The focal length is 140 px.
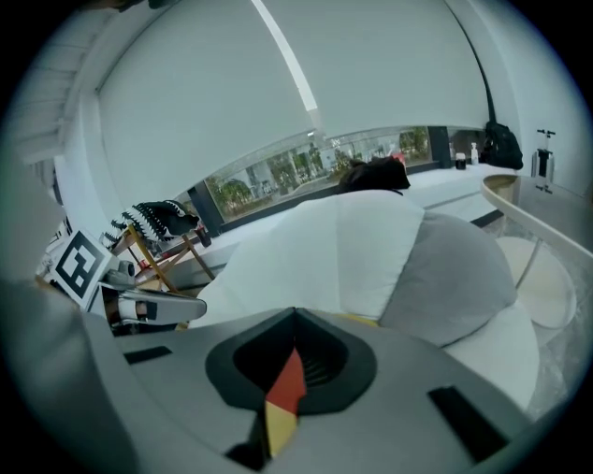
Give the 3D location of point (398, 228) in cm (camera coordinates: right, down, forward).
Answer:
(24.5, -2.1, 29.1)

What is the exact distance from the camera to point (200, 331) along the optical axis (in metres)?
0.062

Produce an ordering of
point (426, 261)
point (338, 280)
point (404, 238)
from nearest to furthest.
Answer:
1. point (426, 261)
2. point (404, 238)
3. point (338, 280)

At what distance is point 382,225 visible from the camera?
0.315 meters

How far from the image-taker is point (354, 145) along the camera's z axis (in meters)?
0.677

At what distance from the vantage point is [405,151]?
27.27 inches

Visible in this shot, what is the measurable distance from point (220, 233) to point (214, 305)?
0.638m

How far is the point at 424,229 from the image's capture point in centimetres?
25.4

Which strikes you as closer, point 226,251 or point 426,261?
point 426,261

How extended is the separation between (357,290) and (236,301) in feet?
1.240

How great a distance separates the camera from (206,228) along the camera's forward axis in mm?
890

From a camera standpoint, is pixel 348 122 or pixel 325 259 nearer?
pixel 325 259

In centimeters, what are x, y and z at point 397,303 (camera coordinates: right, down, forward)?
(23.1, 15.3, 26.3)

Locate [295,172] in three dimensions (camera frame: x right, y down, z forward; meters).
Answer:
(-0.009, -0.401, 0.828)

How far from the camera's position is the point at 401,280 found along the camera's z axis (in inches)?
10.52

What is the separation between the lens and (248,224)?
0.885 meters

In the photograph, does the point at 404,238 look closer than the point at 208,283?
Yes

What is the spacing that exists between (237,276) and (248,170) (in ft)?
2.224

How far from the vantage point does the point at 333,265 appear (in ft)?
1.280

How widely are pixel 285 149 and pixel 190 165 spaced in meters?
0.568

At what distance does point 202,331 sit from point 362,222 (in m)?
0.377

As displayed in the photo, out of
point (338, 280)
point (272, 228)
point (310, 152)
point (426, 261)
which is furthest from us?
point (310, 152)

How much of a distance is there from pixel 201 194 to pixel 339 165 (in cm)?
90.2
